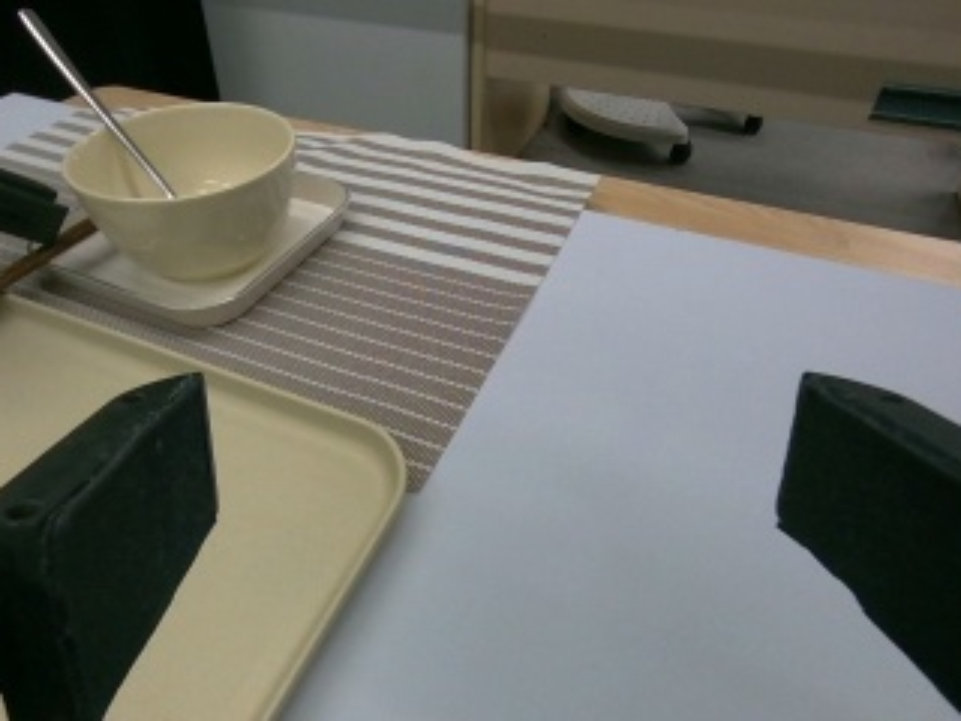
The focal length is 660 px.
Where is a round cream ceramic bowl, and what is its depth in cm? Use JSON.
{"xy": [220, 145], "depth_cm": 39.6}
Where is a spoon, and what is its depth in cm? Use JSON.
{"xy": [61, 58], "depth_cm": 36.5}
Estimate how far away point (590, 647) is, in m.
0.216
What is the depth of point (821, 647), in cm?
21.4
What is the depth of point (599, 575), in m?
0.235
